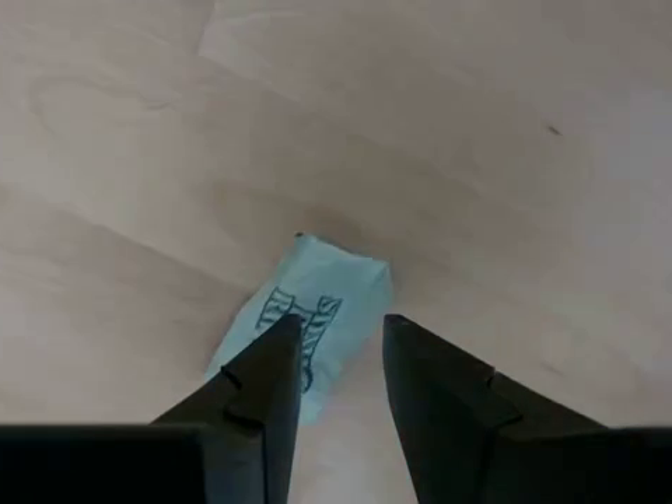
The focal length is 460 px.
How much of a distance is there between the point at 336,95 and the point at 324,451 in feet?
0.359

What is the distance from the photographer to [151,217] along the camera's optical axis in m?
0.109

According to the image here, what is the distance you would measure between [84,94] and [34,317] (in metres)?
0.068

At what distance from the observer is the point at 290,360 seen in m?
0.080

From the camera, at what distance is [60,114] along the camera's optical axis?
3.84 inches

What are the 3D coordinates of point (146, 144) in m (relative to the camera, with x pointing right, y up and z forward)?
(-0.044, 0.025, 0.101)

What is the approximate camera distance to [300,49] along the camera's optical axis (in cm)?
9.2

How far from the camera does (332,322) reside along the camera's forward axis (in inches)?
4.69

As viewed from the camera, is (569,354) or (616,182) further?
(569,354)

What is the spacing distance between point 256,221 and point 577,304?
0.084 meters

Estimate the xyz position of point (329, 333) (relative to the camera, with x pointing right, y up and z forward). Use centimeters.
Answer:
(-0.2, -2.2, 12.1)

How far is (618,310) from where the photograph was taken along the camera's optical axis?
12.0 cm

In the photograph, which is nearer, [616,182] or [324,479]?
[616,182]

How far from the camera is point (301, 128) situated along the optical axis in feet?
0.325

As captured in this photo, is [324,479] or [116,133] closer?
[116,133]

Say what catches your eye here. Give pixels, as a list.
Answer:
- packet (305,325)

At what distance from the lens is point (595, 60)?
9.4 centimetres

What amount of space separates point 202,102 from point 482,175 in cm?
6.4
